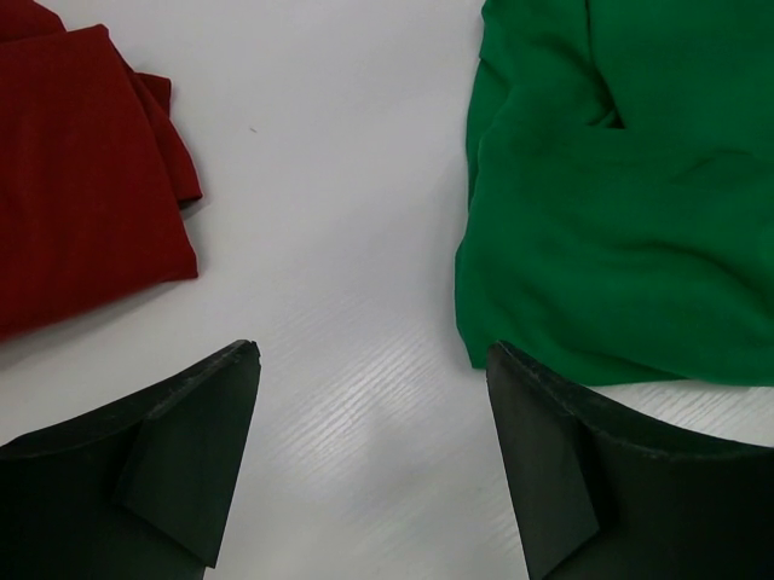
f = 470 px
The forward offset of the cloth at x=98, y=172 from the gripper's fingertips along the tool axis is 166mm.
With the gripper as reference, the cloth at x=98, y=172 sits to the left.
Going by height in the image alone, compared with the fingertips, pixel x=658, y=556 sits lower.
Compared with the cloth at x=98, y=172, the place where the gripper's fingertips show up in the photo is lower.
